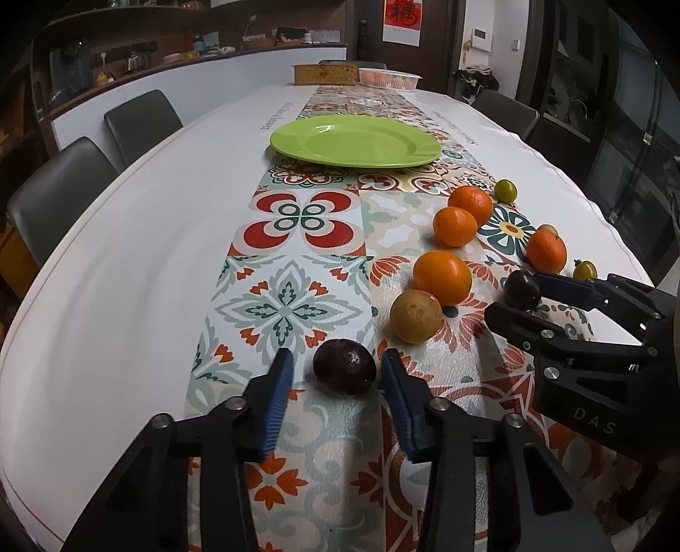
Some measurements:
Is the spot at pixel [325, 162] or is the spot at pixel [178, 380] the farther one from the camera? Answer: The spot at pixel [325, 162] is more distant.
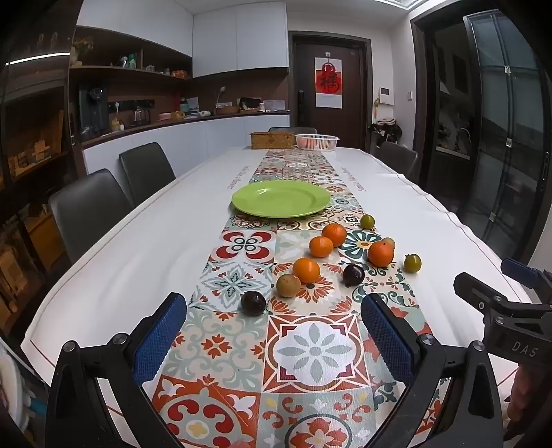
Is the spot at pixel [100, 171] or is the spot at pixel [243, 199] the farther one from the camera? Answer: The spot at pixel [100, 171] is more distant.
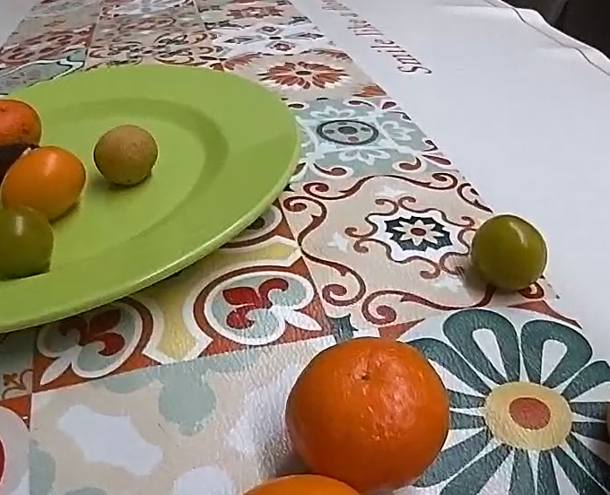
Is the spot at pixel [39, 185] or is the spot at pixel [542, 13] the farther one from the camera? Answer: The spot at pixel [542, 13] is more distant.
